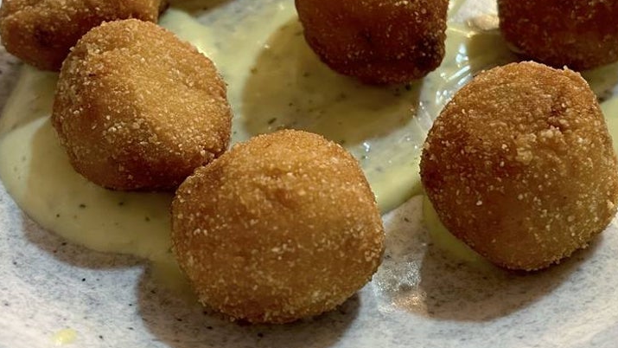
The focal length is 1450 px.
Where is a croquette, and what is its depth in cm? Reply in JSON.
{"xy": [277, 228], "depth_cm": 27.9}
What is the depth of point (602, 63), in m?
0.336
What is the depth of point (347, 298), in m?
0.288
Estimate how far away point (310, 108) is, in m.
0.333
